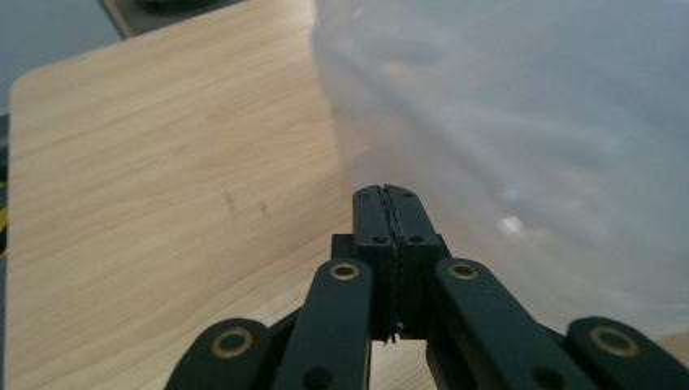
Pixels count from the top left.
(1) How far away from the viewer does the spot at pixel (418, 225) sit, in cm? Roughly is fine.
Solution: 9cm
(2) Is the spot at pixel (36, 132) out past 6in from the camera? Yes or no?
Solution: Yes
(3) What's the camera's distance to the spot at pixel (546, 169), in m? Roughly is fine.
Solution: 0.25m
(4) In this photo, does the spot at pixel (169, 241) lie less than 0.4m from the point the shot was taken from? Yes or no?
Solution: Yes
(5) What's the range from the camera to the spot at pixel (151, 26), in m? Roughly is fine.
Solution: 1.53m
